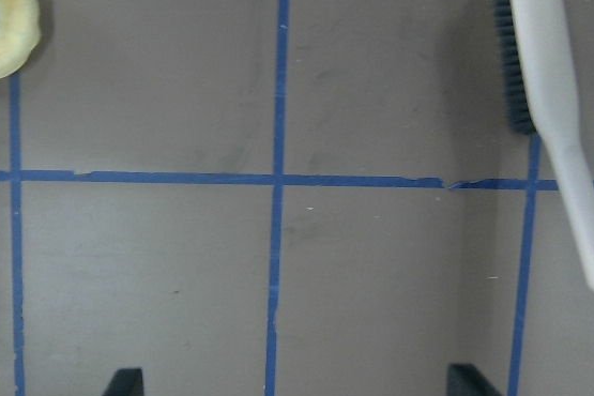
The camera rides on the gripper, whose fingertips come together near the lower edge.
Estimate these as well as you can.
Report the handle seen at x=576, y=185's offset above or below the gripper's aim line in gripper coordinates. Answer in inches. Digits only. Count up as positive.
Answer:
1.8
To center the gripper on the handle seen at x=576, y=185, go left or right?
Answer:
right
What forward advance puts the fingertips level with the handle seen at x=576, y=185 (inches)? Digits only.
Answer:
9.3
